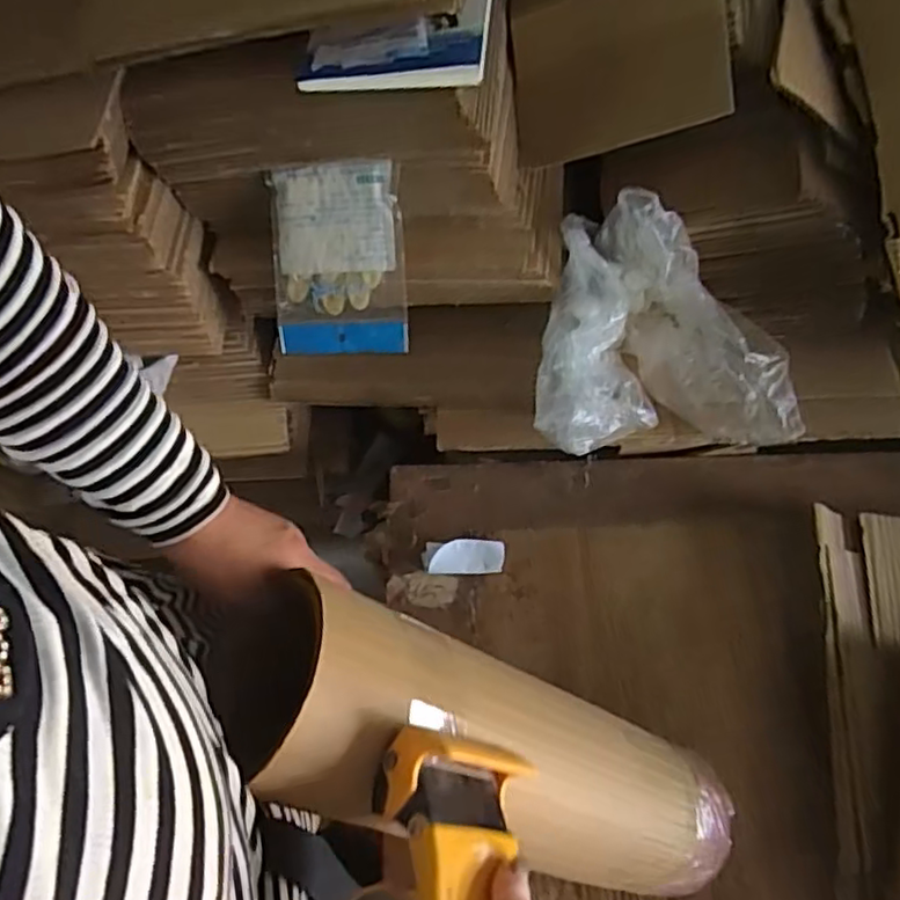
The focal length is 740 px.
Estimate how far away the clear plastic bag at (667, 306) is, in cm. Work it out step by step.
Endpoints: (533, 422), (803, 422)
Physical span ≈ 26.5 cm
Span in the image = 803 - 533 = 270 px
Distance = focal length * physical span / span in the image = 740 * 26.5 / 270 = 72.6 cm
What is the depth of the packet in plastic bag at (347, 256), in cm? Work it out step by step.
Endpoints: (339, 160), (339, 355)
Physical span ≈ 19.9 cm
Span in the image = 355 - 160 = 195 px
Distance = focal length * physical span / span in the image = 740 * 19.9 / 195 = 75.5 cm
